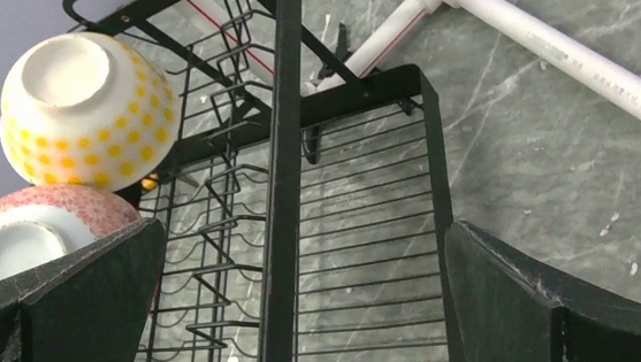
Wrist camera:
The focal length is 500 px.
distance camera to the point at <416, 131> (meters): 0.484
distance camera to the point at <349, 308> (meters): 0.455
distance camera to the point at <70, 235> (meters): 0.269
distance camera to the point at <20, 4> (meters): 0.813
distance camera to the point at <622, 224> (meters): 0.361
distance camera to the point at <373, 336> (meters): 0.434
